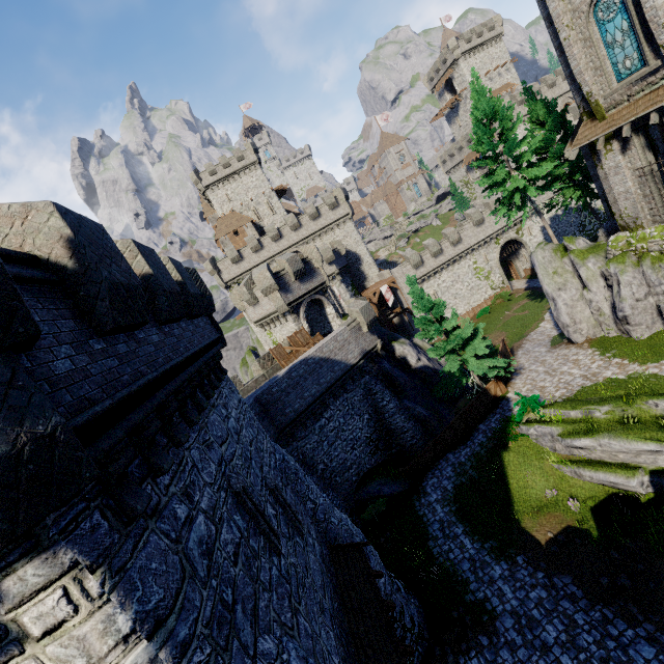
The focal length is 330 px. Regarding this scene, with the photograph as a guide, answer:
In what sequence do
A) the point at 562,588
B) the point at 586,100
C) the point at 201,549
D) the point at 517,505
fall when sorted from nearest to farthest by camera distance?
the point at 201,549 → the point at 562,588 → the point at 517,505 → the point at 586,100

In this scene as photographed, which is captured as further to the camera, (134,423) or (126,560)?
(134,423)

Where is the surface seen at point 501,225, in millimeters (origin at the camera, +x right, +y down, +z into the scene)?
(22385, -14034, 43812)

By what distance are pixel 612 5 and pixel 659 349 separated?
16.3 metres

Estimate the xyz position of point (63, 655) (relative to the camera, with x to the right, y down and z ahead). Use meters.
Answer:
(-2.52, 3.04, 3.12)

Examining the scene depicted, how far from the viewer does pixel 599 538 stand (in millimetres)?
13133

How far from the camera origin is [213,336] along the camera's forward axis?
1145 cm

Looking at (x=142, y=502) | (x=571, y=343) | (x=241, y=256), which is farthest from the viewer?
(x=241, y=256)

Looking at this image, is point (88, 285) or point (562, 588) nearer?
point (88, 285)

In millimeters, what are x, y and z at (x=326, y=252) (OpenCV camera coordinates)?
(-710, -9869, 41281)

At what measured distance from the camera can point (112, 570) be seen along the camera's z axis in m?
3.40

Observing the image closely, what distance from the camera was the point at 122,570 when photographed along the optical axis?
3.48 meters

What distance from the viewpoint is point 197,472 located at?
20.0 ft

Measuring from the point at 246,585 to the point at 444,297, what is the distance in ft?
139

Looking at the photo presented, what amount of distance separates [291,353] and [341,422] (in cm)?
643

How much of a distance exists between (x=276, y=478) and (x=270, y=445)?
190 centimetres

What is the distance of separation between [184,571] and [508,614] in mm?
13989

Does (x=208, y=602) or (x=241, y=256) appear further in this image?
(x=241, y=256)

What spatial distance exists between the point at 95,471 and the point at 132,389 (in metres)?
1.52

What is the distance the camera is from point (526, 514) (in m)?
15.6

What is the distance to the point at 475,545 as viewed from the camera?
15617 mm

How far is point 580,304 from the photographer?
858 inches

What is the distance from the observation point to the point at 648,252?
60.2 ft
